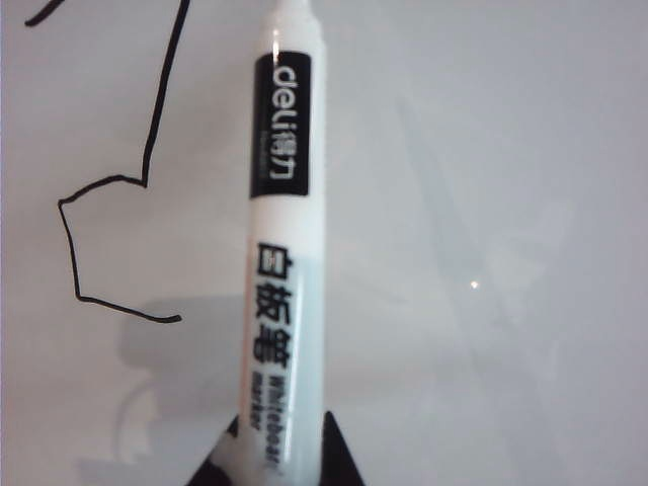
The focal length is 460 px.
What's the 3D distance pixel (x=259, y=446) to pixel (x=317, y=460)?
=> 0.010 m.
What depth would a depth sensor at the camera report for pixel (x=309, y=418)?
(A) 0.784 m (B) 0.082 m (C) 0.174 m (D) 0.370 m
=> B
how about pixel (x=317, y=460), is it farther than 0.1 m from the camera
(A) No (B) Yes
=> A
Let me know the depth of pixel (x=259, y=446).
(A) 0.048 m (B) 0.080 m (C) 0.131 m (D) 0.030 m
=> B
